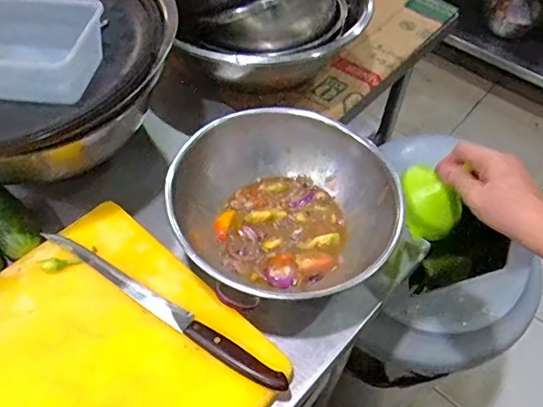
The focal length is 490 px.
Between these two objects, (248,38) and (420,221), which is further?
(248,38)

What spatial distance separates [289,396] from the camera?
506 mm

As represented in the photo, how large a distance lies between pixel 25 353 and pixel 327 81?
650 millimetres

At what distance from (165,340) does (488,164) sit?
14.90 inches

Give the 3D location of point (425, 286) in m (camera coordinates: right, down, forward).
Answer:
(0.311, 0.167, 0.984)

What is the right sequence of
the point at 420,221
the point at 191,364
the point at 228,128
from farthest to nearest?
the point at 228,128 → the point at 420,221 → the point at 191,364

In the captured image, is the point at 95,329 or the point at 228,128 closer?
the point at 95,329

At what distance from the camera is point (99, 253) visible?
573mm

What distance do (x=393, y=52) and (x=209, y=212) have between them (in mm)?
561

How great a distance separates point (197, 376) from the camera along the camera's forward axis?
0.502 metres

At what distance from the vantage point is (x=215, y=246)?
590 mm

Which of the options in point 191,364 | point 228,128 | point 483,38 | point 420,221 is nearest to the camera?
point 191,364

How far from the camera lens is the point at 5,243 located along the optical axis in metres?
0.564

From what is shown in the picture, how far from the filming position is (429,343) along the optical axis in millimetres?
825

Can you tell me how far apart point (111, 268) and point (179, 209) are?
103mm

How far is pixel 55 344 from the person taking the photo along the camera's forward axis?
1.692 ft

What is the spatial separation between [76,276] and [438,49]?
243.0 centimetres

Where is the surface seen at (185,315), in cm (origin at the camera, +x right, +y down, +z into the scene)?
(-9.2, 11.9, 52.7)

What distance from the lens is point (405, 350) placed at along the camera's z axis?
32.82 inches

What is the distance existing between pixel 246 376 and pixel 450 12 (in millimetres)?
934

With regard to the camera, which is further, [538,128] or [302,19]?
[538,128]

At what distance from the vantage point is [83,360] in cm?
51.0

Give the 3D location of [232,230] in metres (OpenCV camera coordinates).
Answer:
(-0.048, 0.034, 0.606)
